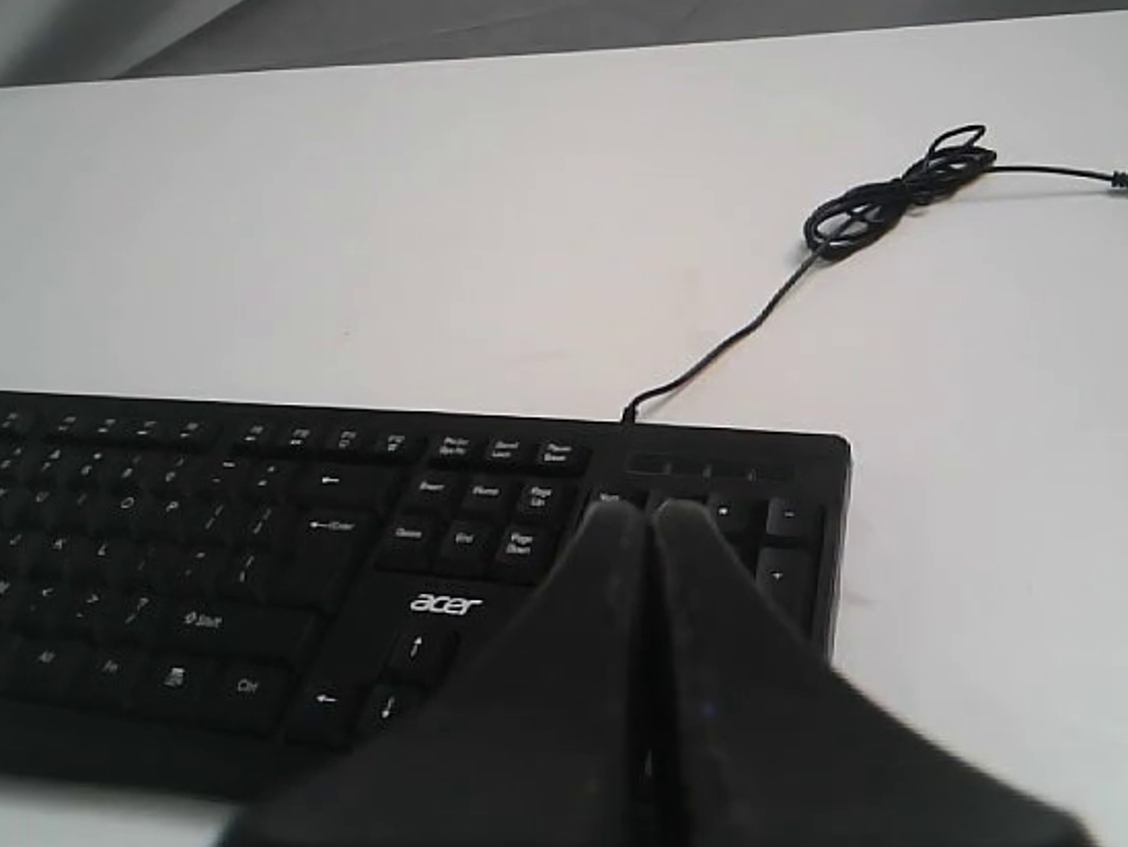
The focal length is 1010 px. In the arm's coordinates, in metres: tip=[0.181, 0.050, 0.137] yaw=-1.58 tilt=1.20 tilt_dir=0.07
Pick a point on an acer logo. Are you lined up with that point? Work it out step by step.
Acer logo: at (442, 603)
Spot straight below the gripper: below the picture
Offset right in the picture ≈ -0.083 m
Offset up in the picture ≈ 0.109 m
Picture right, in the arm's axes = (cos(yaw), sin(yaw)) = (cos(-1.58), sin(-1.58)) = (-0.009, -1.000)
Picture up, in the arm's axes = (-sin(yaw), cos(yaw)) = (1.000, -0.009)
Move = offset right × picture right + offset up × picture up = -0.083 × (-0.009, -1.000) + 0.109 × (1.000, -0.009) = (0.110, 0.082) m
Target = tip + move = (0.181, 0.050) + (0.110, 0.082) = (0.291, 0.132) m
Length of the move = √(0.110² + 0.082²) = 0.137 m
Lined up (within 0.02 m)? 0.137 ≥ 0.02, so no
